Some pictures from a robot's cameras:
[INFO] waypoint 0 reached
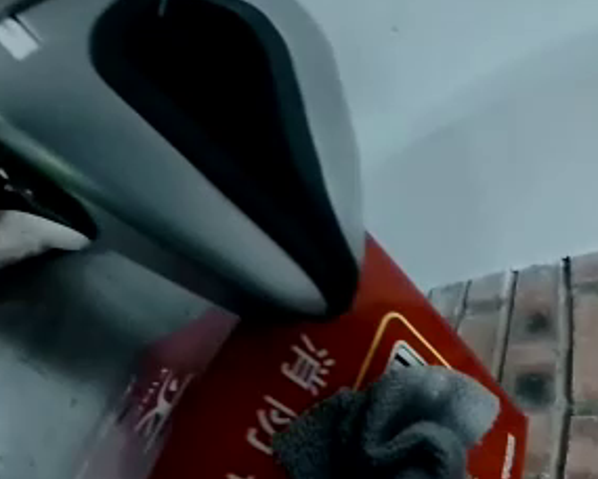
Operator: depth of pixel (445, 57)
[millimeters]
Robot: 385
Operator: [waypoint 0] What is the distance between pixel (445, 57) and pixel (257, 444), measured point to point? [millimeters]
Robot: 471
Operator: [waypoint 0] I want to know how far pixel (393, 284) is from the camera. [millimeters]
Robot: 126
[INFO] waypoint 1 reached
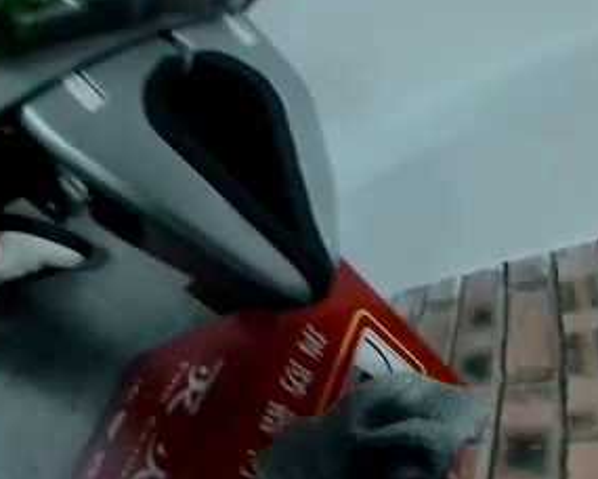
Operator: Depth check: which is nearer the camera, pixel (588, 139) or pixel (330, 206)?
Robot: pixel (330, 206)
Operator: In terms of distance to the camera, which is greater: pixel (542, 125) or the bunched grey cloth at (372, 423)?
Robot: pixel (542, 125)
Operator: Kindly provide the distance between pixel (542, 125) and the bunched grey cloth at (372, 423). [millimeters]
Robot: 358
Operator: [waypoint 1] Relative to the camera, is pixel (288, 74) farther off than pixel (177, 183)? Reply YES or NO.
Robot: YES
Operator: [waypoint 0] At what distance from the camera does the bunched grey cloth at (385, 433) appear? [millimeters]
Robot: 93
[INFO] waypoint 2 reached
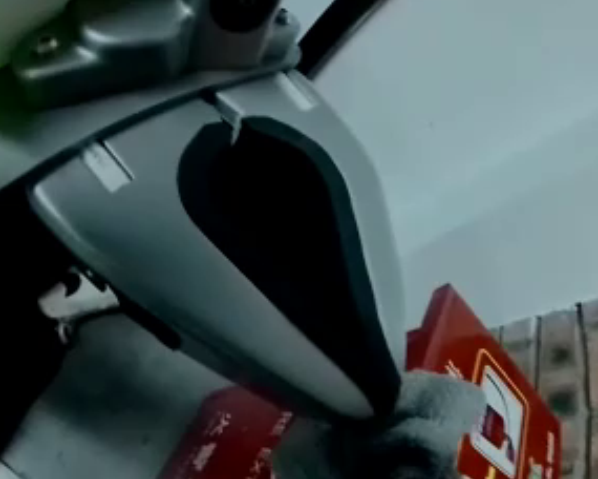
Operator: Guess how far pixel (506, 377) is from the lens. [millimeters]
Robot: 181
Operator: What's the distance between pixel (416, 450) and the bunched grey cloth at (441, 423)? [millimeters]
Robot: 15
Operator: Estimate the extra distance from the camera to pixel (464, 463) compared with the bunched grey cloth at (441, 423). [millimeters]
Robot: 34
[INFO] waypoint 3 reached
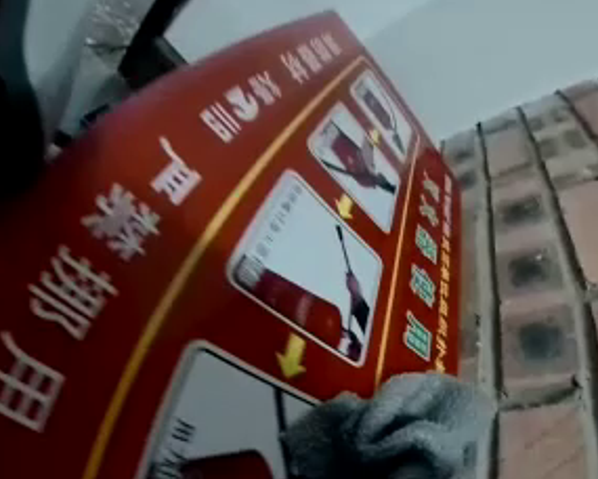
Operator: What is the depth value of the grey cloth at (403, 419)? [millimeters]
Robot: 95
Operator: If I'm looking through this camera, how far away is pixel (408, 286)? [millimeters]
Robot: 160
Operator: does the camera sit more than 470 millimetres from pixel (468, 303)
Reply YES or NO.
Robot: NO
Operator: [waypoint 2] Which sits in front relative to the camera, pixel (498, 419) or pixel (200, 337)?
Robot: pixel (200, 337)
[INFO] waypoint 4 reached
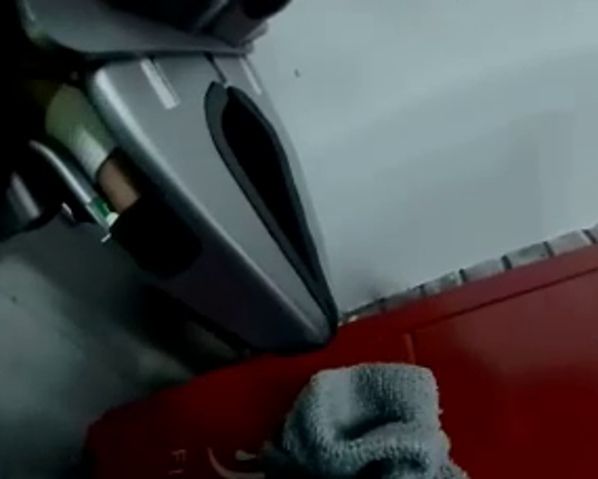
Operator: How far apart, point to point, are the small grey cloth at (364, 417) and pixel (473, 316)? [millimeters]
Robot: 67
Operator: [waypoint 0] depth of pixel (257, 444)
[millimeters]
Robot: 75
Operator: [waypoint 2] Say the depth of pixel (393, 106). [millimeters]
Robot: 538
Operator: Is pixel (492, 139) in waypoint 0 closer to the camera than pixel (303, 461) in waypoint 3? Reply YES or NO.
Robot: NO
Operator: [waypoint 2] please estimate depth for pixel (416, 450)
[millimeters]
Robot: 83
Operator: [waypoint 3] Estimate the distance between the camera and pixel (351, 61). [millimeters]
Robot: 231
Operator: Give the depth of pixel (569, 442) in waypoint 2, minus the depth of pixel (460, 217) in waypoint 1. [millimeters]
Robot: -183
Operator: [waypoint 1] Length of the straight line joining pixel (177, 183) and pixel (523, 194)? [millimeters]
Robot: 358
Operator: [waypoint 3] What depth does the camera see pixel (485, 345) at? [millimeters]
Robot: 174
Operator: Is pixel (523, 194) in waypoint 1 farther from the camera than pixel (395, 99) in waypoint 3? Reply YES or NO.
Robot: YES
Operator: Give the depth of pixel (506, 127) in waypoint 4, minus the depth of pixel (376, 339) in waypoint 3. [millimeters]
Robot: 168
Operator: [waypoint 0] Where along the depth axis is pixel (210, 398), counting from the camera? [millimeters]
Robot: 76
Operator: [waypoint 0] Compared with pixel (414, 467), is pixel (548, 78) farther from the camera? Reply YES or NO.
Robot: YES
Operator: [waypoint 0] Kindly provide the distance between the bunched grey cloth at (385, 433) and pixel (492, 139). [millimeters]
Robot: 282
